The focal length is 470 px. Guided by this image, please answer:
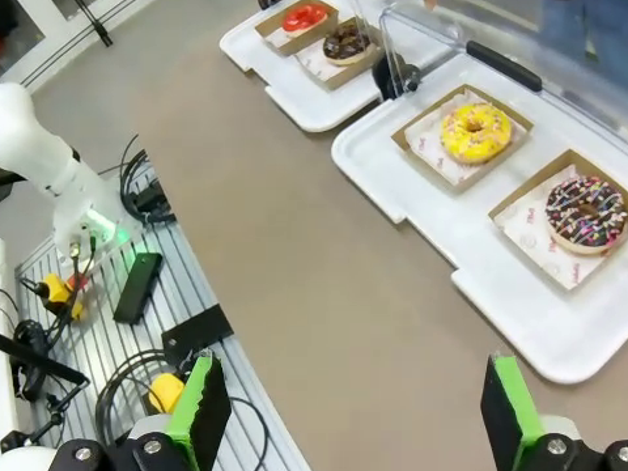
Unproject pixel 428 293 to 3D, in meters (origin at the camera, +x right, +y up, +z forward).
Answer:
(0.127, -0.065, 0.516)

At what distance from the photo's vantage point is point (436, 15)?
0.49 metres

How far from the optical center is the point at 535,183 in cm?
51.1

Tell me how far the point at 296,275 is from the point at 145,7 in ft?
13.12

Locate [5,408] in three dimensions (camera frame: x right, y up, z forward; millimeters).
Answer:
(-616, -344, 760)

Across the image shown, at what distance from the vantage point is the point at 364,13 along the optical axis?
23.98 inches

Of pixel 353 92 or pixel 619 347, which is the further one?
pixel 353 92

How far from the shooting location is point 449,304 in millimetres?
500

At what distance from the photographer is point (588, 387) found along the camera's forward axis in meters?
0.40

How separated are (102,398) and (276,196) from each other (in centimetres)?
46.2

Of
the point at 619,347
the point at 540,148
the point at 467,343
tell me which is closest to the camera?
the point at 619,347

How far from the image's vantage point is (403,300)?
523mm

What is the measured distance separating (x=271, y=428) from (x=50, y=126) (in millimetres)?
3246

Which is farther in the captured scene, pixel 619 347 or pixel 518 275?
pixel 518 275

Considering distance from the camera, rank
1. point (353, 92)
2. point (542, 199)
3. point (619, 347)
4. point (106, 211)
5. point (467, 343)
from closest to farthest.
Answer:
point (619, 347) < point (467, 343) < point (542, 199) < point (353, 92) < point (106, 211)

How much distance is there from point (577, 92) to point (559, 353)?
25.0cm

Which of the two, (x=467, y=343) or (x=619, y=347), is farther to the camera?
(x=467, y=343)

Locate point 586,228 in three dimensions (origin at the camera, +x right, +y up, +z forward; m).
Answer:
(0.286, 0.007, 0.442)

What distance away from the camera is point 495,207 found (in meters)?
0.51

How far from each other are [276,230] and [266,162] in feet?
0.44

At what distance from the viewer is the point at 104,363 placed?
0.81 m

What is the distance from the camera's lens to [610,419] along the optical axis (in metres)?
0.37
